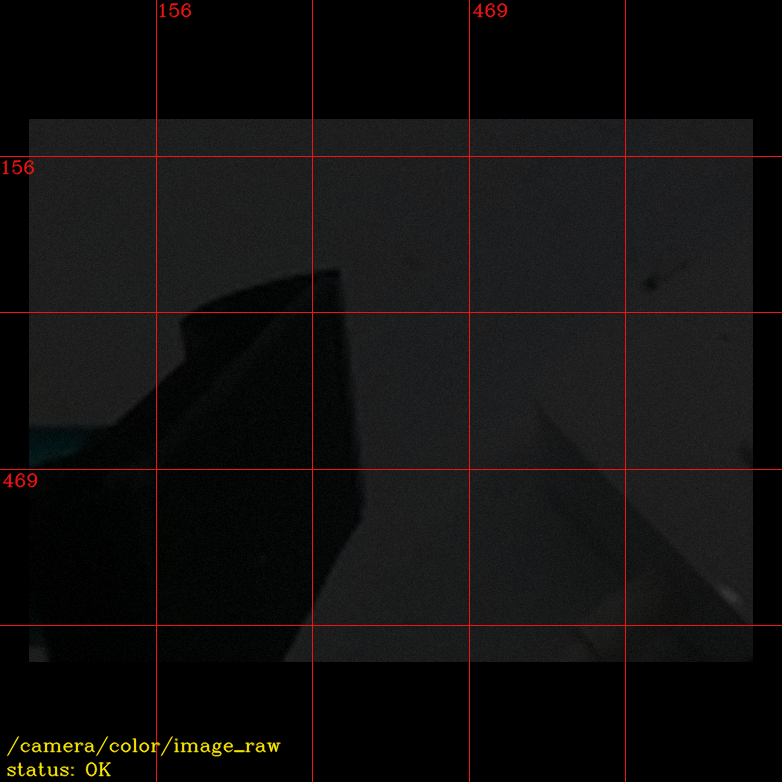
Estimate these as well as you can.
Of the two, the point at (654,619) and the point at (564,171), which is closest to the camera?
The point at (654,619) sits closer.

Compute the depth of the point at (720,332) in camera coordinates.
Depth: 19.7 centimetres.

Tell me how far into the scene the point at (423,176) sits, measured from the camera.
28.3 centimetres or so.

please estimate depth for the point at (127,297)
Roughly 27.7 centimetres.

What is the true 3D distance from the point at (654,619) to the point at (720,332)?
Straight line: 5.4 centimetres.

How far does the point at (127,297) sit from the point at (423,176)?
Just about 7.5 centimetres.

